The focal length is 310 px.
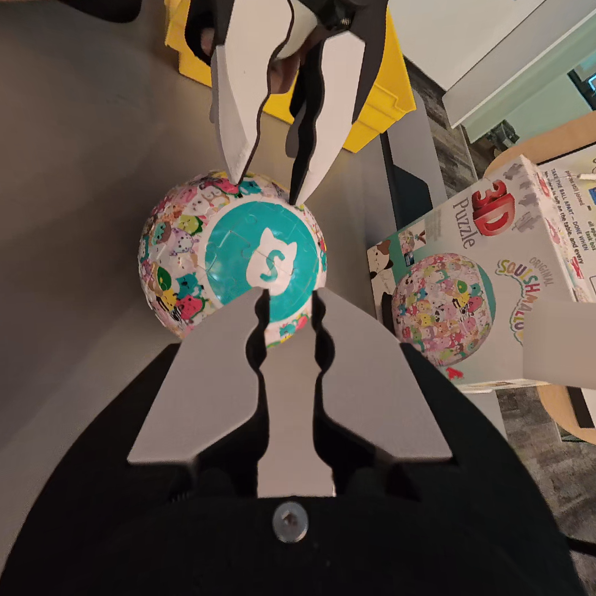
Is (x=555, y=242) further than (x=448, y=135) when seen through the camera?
No

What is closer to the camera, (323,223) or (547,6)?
(323,223)

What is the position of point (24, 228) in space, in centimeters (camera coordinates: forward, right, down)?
(21.8, -19.5, -4.9)

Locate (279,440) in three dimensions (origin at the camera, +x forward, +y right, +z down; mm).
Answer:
(268, -17, 128)

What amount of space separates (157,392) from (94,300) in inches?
7.47

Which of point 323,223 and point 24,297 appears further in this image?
point 323,223

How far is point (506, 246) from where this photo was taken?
27.5 cm

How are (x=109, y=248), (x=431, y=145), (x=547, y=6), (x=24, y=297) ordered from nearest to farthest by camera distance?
(x=24, y=297), (x=109, y=248), (x=431, y=145), (x=547, y=6)

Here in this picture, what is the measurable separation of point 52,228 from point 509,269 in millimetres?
370

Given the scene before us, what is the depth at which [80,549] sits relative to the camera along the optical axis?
0.158ft

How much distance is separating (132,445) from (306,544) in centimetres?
4.2

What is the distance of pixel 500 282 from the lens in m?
0.27

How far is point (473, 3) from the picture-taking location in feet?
8.11

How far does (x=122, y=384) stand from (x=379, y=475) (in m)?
0.22

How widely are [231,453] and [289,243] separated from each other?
126 millimetres

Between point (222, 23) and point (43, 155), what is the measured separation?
0.646 ft

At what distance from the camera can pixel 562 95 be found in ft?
10.53

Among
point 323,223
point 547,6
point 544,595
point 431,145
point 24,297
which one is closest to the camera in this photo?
point 544,595

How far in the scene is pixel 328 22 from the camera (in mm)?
168

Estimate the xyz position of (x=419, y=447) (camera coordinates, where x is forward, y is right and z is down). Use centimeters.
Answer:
(6.4, 2.6, 3.2)

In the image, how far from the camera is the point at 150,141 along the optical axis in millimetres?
298

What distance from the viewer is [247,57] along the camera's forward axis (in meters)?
0.14

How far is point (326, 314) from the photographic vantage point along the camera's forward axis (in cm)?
10.9
